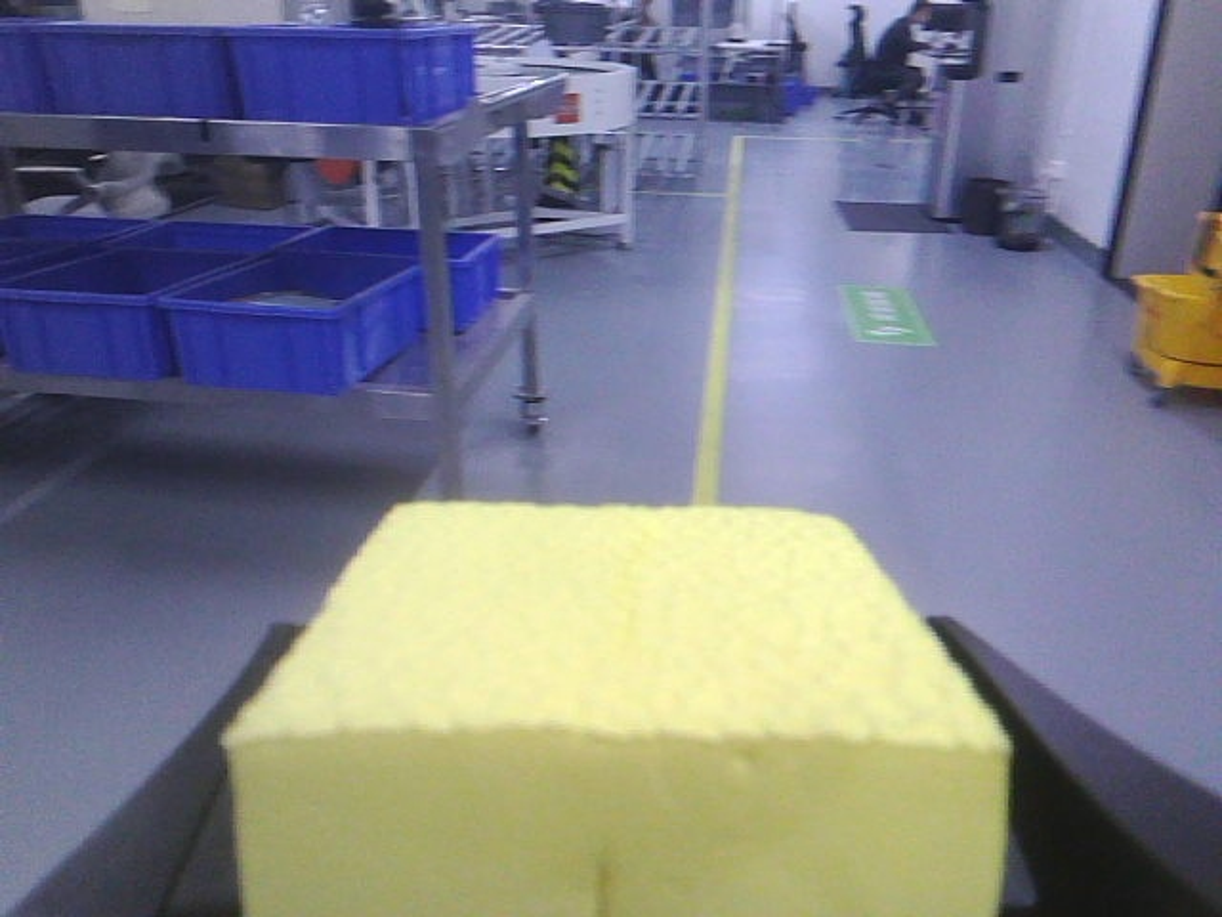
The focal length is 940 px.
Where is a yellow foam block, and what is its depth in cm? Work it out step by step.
Location: (621, 690)
Opposite edges: (243, 709), (990, 709)
Apparent size = 990 - 243 = 747 px
True size ~ 5.9 cm
Distance = focal length * true size / apparent size = 940 * 5.9 / 747 = 7.4 cm
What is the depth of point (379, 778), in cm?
7.1
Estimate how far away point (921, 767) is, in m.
0.07
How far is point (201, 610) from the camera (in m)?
1.77
